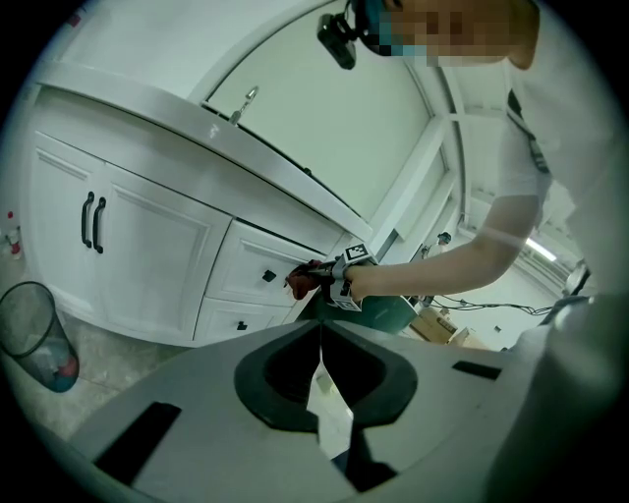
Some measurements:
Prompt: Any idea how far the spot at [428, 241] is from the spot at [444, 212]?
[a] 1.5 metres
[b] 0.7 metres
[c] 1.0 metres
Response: b

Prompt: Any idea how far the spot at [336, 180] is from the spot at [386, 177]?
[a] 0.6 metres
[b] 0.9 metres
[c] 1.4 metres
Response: a

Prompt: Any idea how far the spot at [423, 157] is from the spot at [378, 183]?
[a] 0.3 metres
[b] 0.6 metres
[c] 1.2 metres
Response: b

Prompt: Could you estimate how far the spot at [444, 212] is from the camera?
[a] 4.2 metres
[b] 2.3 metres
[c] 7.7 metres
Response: b

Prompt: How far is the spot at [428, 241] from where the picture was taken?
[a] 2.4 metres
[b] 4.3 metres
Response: a

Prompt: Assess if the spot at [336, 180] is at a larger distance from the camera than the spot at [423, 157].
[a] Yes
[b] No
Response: b

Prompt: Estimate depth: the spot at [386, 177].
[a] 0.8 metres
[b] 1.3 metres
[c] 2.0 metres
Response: b

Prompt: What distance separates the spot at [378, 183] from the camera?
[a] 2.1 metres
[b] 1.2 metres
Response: b

